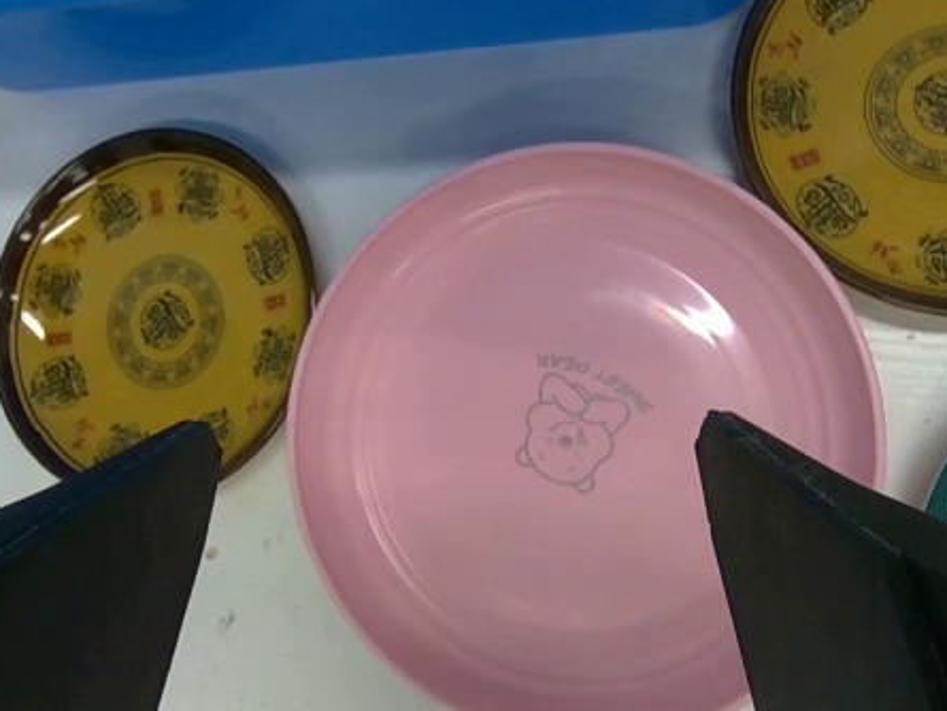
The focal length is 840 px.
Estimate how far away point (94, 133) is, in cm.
36.8
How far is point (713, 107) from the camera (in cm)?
30.6
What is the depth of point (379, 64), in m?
0.340
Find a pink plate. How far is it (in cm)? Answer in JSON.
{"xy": [588, 554], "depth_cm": 29.9}
